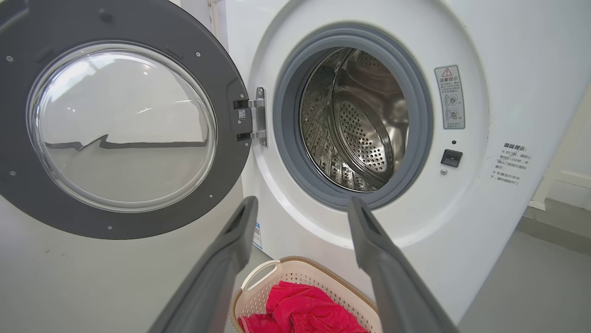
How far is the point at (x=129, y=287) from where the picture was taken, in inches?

About 25.9 inches.

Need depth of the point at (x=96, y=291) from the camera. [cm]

About 64.2 centimeters.

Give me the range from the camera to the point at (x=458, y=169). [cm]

About 31.5 centimeters.

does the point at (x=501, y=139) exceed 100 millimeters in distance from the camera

Yes.

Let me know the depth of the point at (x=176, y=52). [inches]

About 15.9 inches.

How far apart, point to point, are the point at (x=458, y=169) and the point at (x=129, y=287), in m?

About 0.862 meters.

